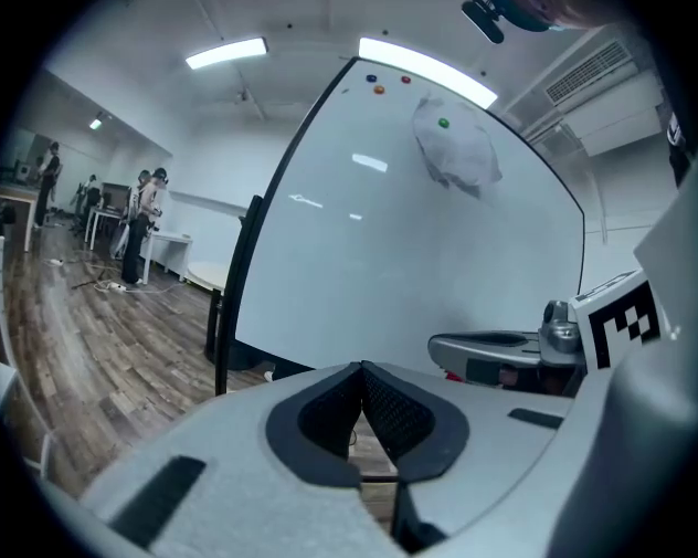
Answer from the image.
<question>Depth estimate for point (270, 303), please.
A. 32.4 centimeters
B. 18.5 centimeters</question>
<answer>A</answer>
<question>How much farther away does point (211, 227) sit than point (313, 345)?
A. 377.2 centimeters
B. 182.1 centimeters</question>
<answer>B</answer>
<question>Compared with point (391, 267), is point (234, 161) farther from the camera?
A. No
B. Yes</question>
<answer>B</answer>
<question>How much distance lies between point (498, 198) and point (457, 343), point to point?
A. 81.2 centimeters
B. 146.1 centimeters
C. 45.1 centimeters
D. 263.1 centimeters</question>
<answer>C</answer>
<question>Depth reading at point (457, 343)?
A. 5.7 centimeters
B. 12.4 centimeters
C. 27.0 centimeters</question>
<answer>B</answer>
